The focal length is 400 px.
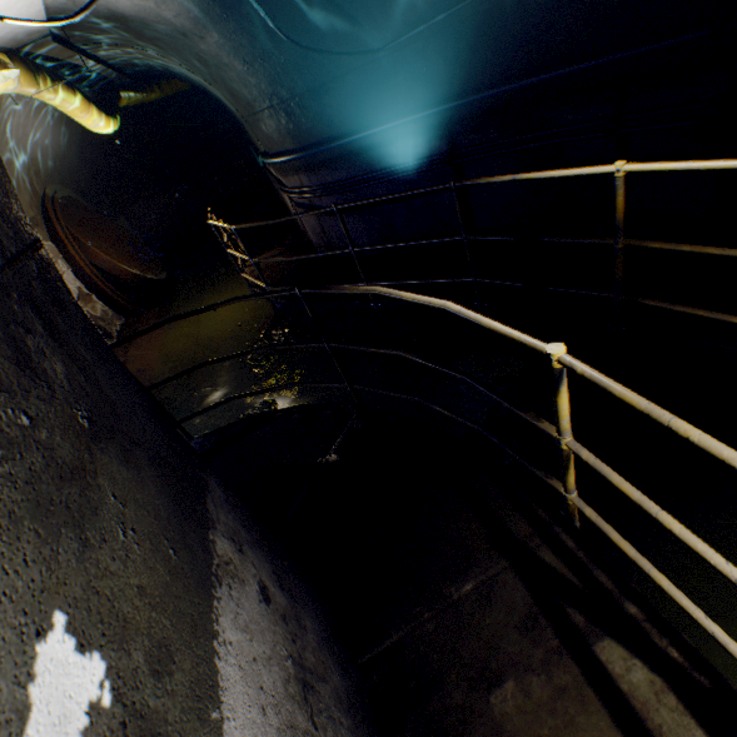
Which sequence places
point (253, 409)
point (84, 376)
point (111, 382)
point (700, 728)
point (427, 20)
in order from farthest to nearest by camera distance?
point (253, 409), point (427, 20), point (700, 728), point (111, 382), point (84, 376)

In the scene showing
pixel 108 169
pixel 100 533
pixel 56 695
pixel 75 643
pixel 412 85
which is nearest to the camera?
pixel 56 695

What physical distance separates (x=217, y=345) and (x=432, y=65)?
6170mm

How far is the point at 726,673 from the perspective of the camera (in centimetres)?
222

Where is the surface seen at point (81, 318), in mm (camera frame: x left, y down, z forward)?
(855, -147, 1217)

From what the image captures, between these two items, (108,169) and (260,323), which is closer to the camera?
(260,323)

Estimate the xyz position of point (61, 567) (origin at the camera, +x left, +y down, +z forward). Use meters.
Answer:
(0.50, 0.33, 0.66)

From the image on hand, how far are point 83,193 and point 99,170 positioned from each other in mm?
1819

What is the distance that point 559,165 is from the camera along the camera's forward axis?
4211mm

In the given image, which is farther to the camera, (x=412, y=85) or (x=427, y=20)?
(x=412, y=85)

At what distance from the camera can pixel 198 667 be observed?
0.89 m

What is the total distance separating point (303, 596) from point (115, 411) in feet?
4.30

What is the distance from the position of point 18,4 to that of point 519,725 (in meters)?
6.57

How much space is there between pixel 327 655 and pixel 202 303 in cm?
1025

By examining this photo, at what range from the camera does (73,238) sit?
8.34m

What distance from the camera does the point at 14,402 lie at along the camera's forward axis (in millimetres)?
726

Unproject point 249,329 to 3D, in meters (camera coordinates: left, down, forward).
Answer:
(2.44, -0.79, 8.33)

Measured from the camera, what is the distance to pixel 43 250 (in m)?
1.14

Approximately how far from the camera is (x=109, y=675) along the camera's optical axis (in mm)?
655

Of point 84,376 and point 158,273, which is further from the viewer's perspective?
point 158,273

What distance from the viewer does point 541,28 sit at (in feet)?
11.6

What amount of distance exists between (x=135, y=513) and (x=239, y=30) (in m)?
5.45

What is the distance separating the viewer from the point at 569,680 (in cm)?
171
